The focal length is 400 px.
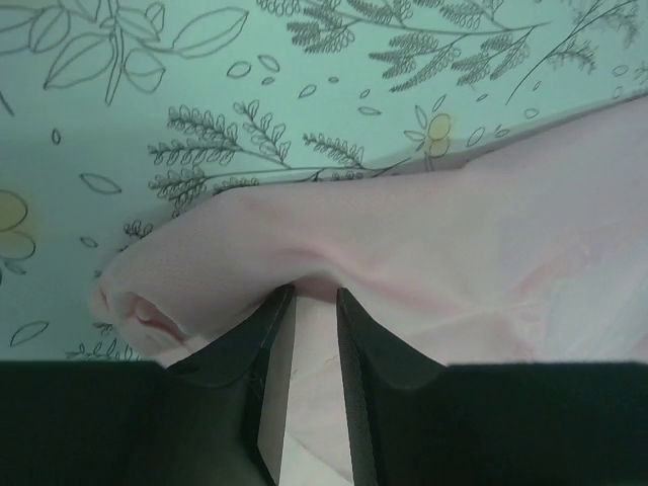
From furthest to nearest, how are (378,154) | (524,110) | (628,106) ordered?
(628,106), (524,110), (378,154)

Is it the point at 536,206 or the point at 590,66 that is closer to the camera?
the point at 590,66

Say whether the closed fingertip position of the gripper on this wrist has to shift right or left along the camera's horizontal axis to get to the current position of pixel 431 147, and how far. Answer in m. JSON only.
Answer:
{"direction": "right", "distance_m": 0.045}

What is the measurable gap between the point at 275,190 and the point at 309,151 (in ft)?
0.054

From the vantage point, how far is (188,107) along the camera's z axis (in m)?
0.104

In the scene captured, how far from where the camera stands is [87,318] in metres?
0.120

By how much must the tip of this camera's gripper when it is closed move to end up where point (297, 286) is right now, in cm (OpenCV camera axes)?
(-0.6, -0.3, 0.0)

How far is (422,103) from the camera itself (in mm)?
137

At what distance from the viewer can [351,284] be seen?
0.521 ft

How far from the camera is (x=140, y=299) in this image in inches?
4.90

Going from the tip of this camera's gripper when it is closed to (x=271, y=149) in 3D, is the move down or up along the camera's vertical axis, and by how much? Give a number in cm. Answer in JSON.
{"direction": "up", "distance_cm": 4.7}

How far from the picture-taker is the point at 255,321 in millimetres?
105

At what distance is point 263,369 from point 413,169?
0.337ft

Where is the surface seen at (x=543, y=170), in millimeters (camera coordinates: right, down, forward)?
(105, -35, 181)

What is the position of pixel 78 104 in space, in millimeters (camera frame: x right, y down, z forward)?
(-56, -33, 92)

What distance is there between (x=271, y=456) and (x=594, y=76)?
7.78 inches

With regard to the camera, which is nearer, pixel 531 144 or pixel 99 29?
pixel 99 29

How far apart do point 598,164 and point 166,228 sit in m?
0.211

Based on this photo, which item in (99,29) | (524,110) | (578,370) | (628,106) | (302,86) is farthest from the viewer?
(628,106)

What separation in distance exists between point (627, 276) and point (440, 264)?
0.678ft

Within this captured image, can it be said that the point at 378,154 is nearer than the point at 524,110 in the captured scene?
Yes

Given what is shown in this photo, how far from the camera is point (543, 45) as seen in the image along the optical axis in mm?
148

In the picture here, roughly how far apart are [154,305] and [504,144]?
0.151 m

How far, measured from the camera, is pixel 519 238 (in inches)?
7.78

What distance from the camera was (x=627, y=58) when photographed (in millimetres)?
175

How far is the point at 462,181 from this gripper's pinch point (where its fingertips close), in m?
0.076

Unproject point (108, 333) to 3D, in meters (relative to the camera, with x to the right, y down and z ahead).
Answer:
(-0.066, 0.028, 0.126)
